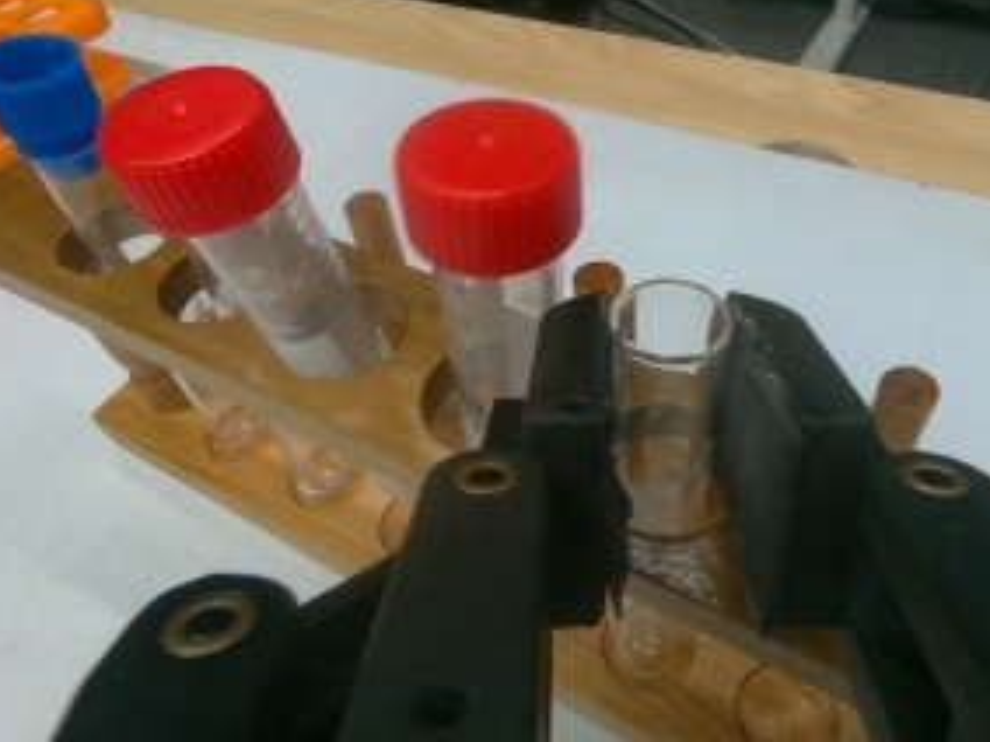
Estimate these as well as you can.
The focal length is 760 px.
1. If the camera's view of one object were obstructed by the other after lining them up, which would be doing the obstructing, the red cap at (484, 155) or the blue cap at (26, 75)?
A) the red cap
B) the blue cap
A
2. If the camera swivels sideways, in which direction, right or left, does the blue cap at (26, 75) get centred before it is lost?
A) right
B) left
B
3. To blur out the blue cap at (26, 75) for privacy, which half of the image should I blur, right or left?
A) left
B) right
A
